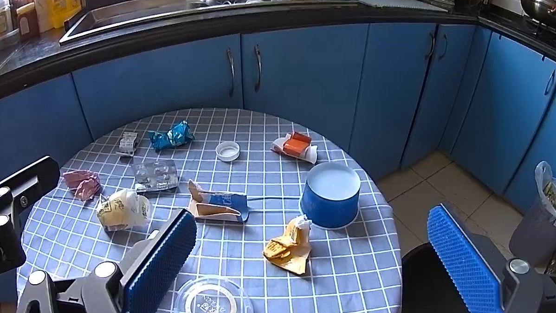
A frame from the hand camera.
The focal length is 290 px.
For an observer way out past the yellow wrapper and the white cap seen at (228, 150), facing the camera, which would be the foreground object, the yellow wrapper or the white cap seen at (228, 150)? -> The white cap.
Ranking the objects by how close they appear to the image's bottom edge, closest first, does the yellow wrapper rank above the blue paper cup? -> Yes.
